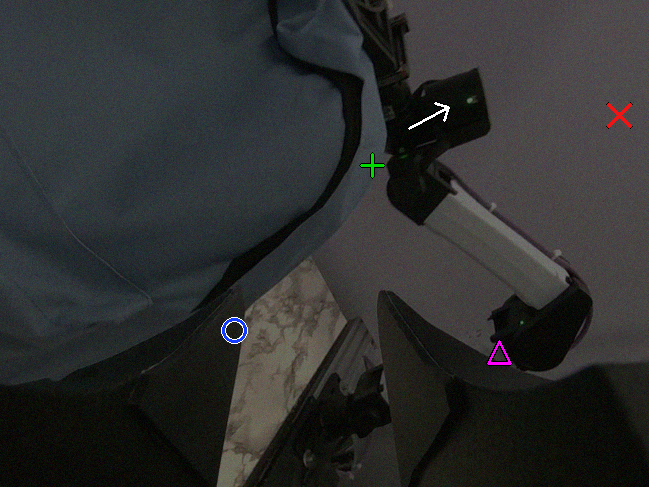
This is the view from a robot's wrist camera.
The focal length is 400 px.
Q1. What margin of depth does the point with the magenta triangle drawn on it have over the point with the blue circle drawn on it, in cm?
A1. 37.0 cm

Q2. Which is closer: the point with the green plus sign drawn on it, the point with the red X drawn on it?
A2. the point with the green plus sign drawn on it

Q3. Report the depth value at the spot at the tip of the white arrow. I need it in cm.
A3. 39.5 cm

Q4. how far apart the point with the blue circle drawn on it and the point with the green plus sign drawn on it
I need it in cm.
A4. 19.1 cm

